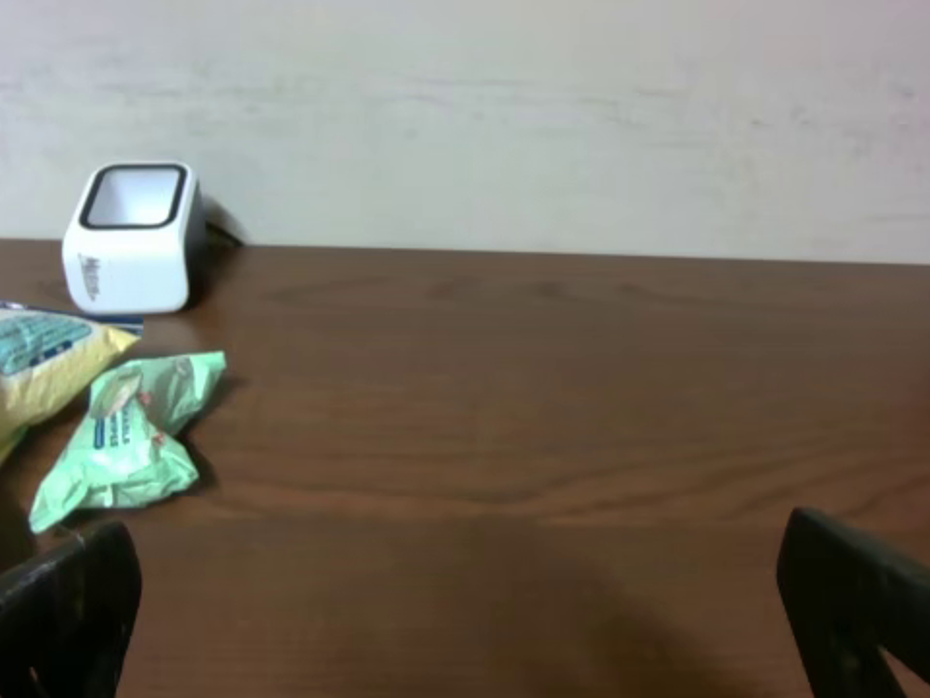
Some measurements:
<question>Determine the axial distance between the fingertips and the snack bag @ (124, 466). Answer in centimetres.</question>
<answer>17.8</answer>
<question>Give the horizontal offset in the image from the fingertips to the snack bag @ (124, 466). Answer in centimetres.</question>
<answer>15.7 left</answer>
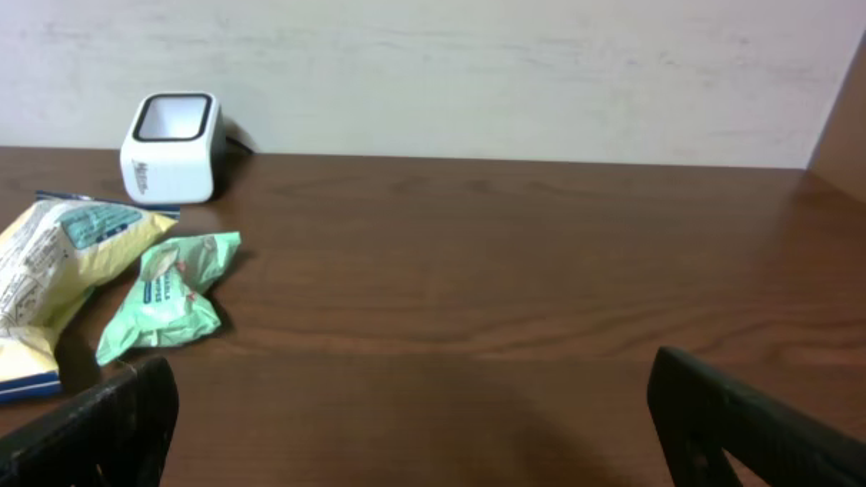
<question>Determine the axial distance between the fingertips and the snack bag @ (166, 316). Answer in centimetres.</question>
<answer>17.8</answer>
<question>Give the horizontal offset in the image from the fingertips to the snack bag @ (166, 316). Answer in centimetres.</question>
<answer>15.7 left</answer>
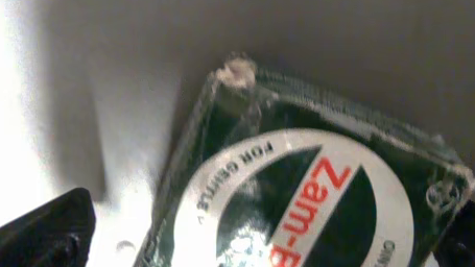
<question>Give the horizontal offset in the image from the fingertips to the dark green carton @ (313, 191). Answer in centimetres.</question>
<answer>1.4 right</answer>
